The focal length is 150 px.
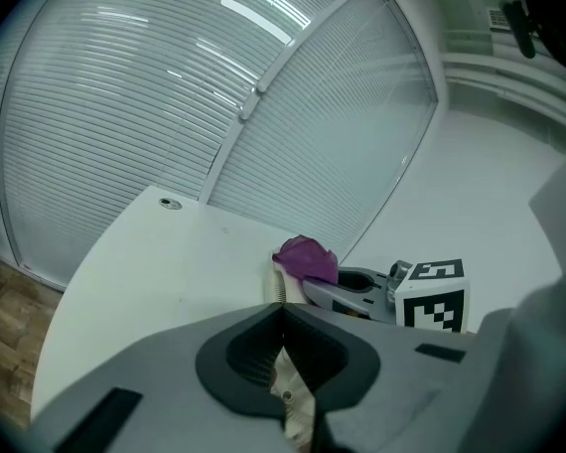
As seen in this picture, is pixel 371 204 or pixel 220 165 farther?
pixel 371 204

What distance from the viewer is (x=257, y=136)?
495 millimetres

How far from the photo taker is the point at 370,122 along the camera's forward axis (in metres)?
0.62

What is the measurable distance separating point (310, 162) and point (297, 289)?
0.58 meters

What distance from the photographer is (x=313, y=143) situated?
58.8 centimetres

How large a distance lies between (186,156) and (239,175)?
20.3cm

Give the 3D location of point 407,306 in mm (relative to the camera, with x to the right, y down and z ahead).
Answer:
(106, 68, 95)

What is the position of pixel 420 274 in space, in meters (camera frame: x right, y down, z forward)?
(0.138, 0.048, 0.114)

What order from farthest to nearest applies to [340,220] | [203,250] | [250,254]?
[340,220], [250,254], [203,250]

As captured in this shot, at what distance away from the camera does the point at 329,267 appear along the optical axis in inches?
7.97

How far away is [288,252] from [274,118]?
0.51 meters

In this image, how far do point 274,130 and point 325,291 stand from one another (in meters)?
0.56

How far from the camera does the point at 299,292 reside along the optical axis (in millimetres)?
209

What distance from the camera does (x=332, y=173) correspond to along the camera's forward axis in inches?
27.83

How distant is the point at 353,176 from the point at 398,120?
507 mm

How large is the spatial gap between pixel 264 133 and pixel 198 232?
0.41m

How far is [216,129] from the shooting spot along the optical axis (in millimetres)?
422

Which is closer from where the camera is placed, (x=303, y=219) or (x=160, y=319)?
(x=160, y=319)

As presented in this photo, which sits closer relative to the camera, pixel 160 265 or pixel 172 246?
pixel 160 265

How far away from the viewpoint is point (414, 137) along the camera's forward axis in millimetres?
799

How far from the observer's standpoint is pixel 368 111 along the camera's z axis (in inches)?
23.10

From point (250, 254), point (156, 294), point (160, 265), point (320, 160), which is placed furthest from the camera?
point (320, 160)

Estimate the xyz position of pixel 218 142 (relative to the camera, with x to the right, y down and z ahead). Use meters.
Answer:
(-0.217, -0.284, 0.448)
